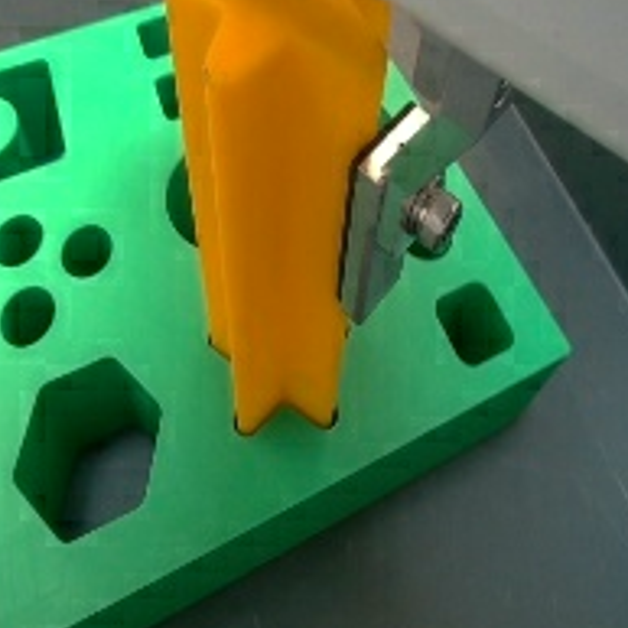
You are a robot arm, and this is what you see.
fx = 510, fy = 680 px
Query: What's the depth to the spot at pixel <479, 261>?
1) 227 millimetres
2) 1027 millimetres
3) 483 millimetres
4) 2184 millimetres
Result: 1
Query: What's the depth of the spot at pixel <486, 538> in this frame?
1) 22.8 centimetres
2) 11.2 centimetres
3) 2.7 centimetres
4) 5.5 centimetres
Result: 1
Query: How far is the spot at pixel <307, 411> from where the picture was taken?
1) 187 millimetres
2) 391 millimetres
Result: 1
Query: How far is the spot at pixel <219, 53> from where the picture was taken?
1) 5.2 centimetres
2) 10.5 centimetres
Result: 2
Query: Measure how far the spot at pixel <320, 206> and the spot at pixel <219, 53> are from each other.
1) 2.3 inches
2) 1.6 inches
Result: 2
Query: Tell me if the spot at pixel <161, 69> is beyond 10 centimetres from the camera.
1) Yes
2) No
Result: 1
